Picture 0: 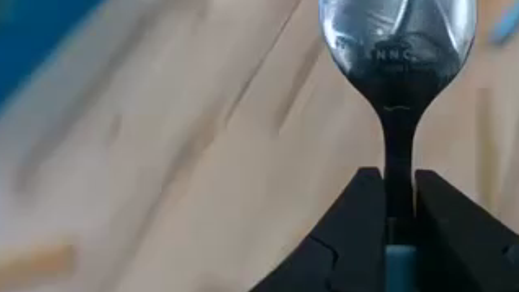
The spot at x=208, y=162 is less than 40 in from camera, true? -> Yes
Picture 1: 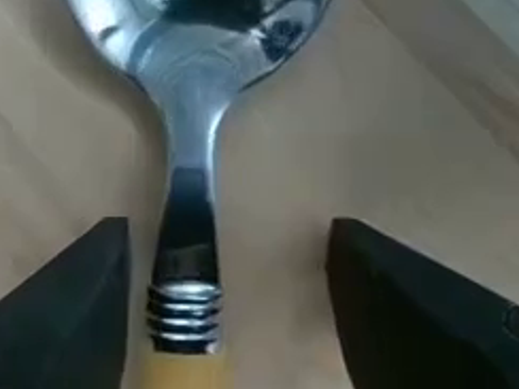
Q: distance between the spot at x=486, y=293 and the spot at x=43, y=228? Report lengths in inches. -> 2.5 in
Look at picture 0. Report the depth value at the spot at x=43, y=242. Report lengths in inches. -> 16.0 in
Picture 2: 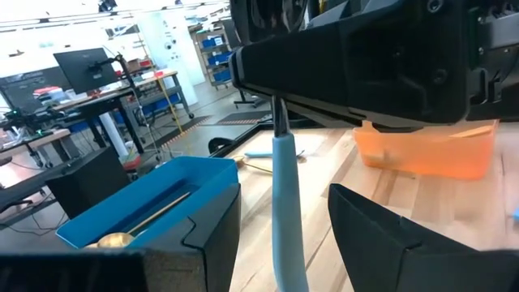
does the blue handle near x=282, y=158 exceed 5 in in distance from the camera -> No
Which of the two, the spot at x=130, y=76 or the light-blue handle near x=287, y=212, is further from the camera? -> The spot at x=130, y=76
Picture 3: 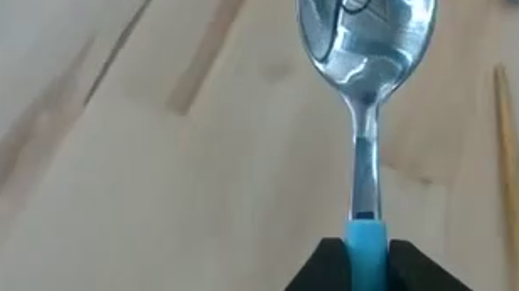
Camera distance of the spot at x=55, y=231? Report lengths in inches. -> 9.1 in
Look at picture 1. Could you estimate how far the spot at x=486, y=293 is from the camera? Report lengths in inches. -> 3.4 in
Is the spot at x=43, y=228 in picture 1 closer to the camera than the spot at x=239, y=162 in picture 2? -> Yes
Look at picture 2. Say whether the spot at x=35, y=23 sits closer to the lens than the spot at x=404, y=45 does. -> No
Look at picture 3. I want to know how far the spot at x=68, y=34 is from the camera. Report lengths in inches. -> 10.9 in
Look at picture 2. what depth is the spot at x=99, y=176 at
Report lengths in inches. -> 92.0 in
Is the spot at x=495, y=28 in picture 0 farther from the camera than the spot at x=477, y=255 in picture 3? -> Yes
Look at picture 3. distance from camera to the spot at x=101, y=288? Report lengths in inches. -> 8.7 in
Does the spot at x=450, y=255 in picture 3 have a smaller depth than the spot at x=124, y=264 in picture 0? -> Yes
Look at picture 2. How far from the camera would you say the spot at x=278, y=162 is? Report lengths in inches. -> 4.0 in
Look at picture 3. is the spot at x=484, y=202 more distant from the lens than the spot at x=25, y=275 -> Yes
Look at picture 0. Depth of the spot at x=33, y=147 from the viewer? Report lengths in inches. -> 17.8 in
